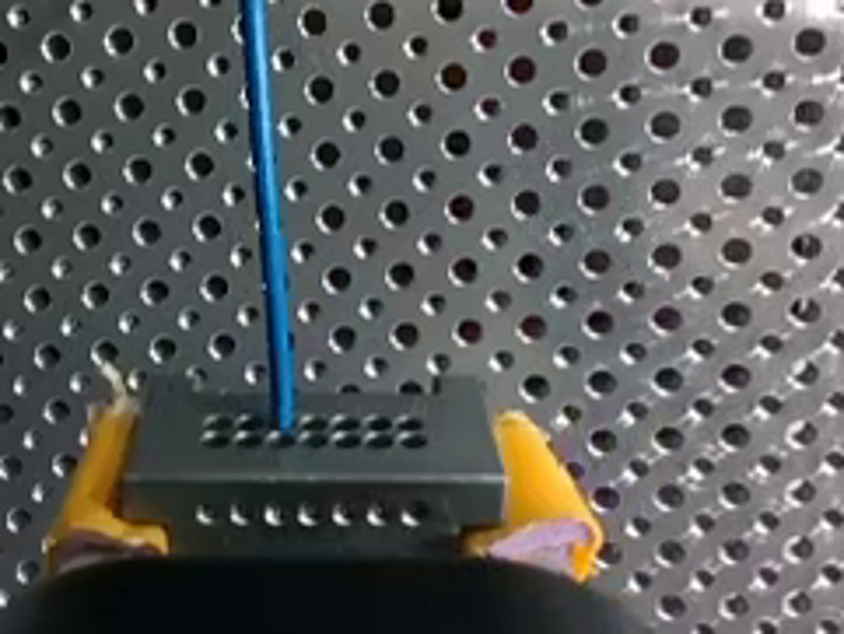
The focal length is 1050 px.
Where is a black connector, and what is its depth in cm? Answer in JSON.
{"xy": [393, 488], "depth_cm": 11.0}
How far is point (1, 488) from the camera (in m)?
0.370
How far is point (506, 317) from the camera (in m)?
0.333
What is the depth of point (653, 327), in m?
0.329
